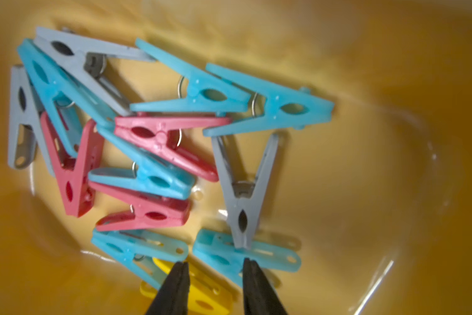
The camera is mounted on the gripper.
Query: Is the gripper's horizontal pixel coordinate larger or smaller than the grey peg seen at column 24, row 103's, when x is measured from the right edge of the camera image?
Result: smaller
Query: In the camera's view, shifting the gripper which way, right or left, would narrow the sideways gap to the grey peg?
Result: left
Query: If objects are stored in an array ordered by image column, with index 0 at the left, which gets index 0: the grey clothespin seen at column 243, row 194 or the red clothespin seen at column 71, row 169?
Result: the red clothespin
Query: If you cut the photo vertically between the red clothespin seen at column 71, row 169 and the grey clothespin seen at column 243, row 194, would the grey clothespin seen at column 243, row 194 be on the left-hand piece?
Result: no
